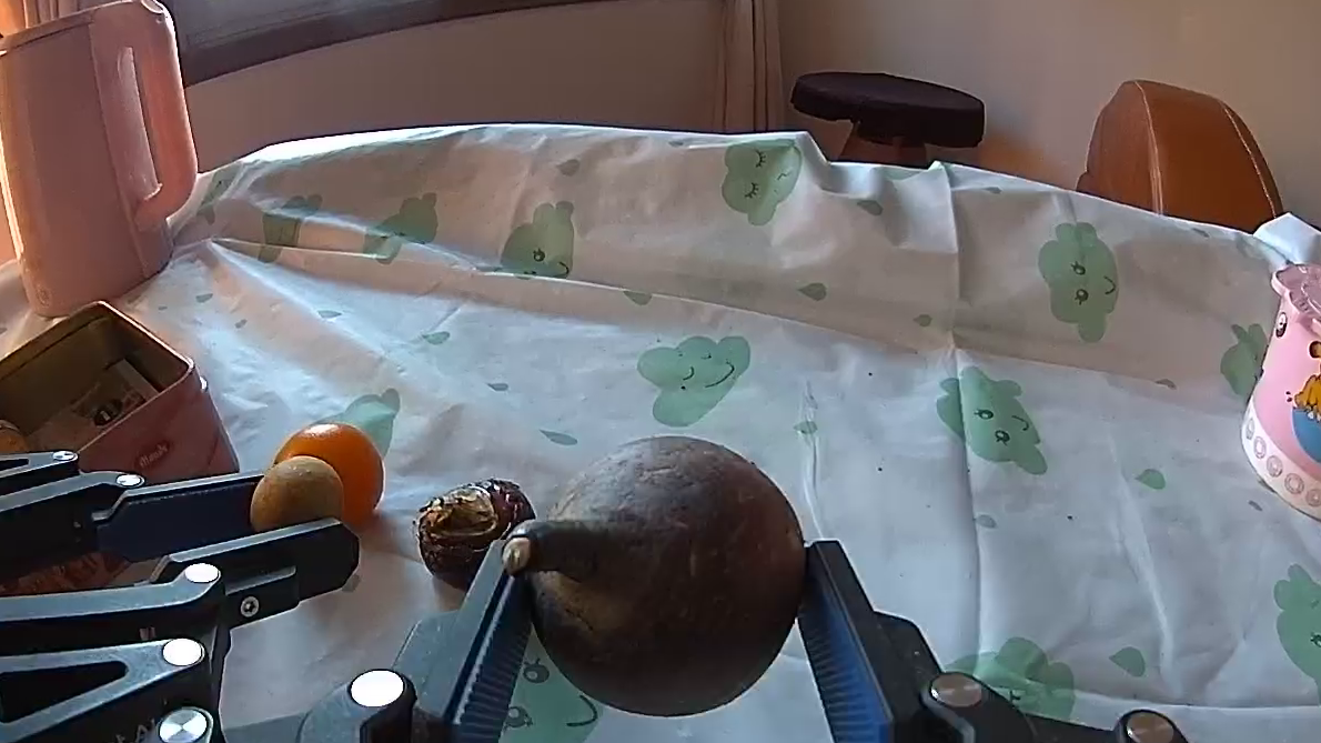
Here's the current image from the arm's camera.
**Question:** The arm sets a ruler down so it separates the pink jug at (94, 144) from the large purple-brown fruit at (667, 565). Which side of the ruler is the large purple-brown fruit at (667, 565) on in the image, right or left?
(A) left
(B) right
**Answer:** B

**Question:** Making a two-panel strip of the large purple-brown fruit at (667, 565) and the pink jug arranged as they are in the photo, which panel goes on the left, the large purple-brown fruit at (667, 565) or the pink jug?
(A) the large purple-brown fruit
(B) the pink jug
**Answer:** B

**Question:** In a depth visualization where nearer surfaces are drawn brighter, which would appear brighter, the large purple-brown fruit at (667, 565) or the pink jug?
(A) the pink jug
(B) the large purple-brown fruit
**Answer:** B

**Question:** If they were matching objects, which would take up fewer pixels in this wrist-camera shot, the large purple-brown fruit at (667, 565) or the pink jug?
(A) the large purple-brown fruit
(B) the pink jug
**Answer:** B

